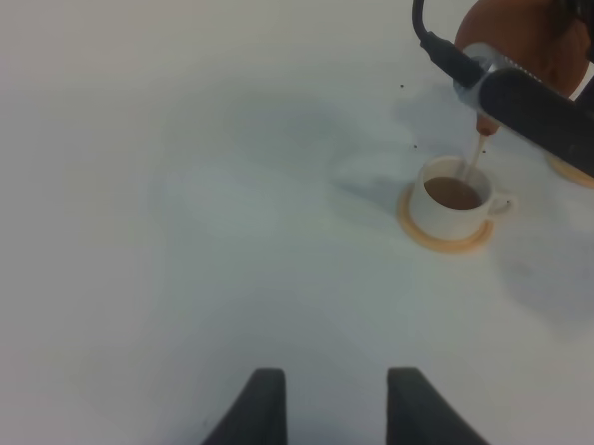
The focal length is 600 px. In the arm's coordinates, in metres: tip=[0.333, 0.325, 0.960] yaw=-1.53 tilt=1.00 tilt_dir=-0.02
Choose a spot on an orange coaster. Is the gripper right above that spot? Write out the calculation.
Orange coaster: pixel (446, 245)
Going straight down, the gripper lands: below the image
Offset right in the image ≈ 0.114 m
Offset up in the image ≈ 0.203 m
Image right, in the arm's axes = (cos(yaw), sin(yaw)) = (cos(-1.53), sin(-1.53)) = (0.041, -0.999)
Image up, in the arm's axes = (-sin(yaw), cos(yaw)) = (0.999, 0.041)
Move = offset right × image right + offset up × image up = 0.114 × (0.041, -0.999) + 0.203 × (0.999, 0.041) = (0.207, -0.106) m
Target = tip + move = (0.333, 0.325) + (0.207, -0.106) = (0.540, 0.219) m
Length of the move = √(0.207² + (-0.106)²) = 0.233 m
Lined up (within 0.02 m)? 0.233 ≥ 0.02, so no
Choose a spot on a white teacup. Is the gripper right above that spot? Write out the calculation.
White teacup: pixel (454, 195)
Going straight down, the gripper lands: below the image
Offset right in the image ≈ 0.121 m
Offset up in the image ≈ 0.237 m
Image right, in the arm's axes = (cos(yaw), sin(yaw)) = (cos(-1.53), sin(-1.53)) = (0.041, -0.999)
Image up, in the arm's axes = (-sin(yaw), cos(yaw)) = (0.999, 0.041)
Move = offset right × image right + offset up × image up = 0.121 × (0.041, -0.999) + 0.237 × (0.999, 0.041) = (0.242, -0.111) m
Target = tip + move = (0.333, 0.325) + (0.242, -0.111) = (0.575, 0.214) m
Length of the move = √(0.242² + (-0.111)²) = 0.266 m
Lined up (within 0.02 m)? 0.266 ≥ 0.02, so no
